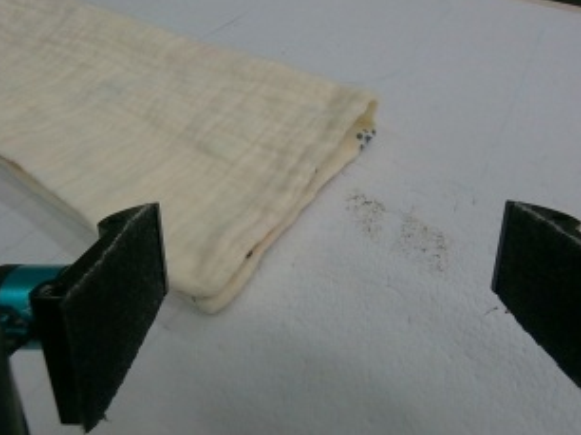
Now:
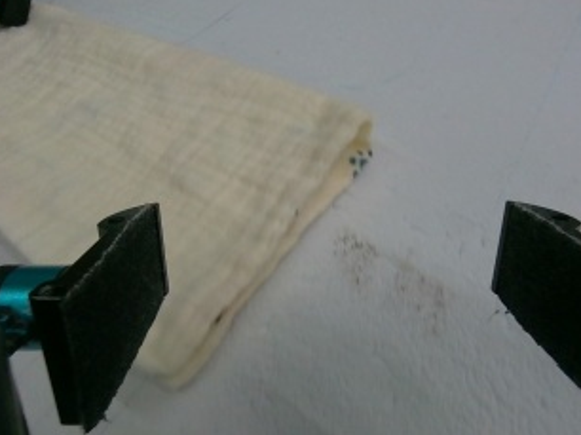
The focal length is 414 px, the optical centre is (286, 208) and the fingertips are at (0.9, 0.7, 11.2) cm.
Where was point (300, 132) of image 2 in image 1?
[314, 110]
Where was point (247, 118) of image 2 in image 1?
[265, 98]
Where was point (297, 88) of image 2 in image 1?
[309, 76]
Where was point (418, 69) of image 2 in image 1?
[409, 70]
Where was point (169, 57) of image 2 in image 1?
[190, 49]
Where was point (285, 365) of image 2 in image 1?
[310, 294]
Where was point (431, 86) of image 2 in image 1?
[421, 83]
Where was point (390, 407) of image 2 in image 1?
[406, 324]
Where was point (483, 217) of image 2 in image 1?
[473, 183]
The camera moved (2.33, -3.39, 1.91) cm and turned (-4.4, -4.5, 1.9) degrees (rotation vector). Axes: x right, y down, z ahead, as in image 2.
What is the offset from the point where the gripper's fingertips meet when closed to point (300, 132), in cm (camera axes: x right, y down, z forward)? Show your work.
Match in image 1: (314, 110)
Lens distortion: small
With the camera's turn undone = (314, 110) rotated by (4.4, 4.5, -1.9) degrees = (344, 73)
Parallax in y = 73 - 132 = -59 px
Pixels from centre = 73 - 208 = -135 px
Depth = (focal length * move down - pixels from centre * move ahead) / parallax = (414 * (-3.39) - (-135) * 1.91) / (-59) = (-1403.46 - (-257.85)) / (-59) = -1145.61 / (-59) = 19.4 cm
Right of the camera = (x - centre x) * depth / focal length = (300 - 286) * 19.4 / 414 = 0.7 cm
Down from the camera = (y - centre y) * depth / focal length = (132 - 208) * 19.4 / 414 = -3.6 cm
From the fingertips = (right, down, depth) - fingertips = (0.7, -3.6, 19.4) - (0.9, 0.7, 11.2) = (-0.2, -4.3, 8.2) cm
Would closing now pinch that exact spot? no
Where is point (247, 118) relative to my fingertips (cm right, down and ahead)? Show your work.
Match in image 1: (265, 98)
Lens distortion: small
With the camera's turn undone = (265, 98) rotated by (4.4, 4.5, -1.9) degrees = (293, 64)
Parallax in y = 64 - 118 = -54 px
Pixels from centre = 64 - 208 = -144 px
Depth = (focal length * move down - pixels from centre * move ahead) / parallax = (414 * (-3.39) - (-144) * 1.91) / (-54) = (-1403.46 - (-275.04)) / (-54) = -1128.42 / (-54) = 20.9 cm
Right of the camera = (x - centre x) * depth / focal length = (247 - 286) * 20.9 / 414 = -2.0 cm
Down from the camera = (y - centre y) * depth / focal length = (118 - 208) * 20.9 / 414 = -4.5 cm
From the fingertips = (right, down, depth) - fingertips = (-2.0, -4.5, 20.9) - (0.9, 0.7, 11.2) = (-2.9, -5.2, 9.7) cm
Would closing now pinch that exact spot? no
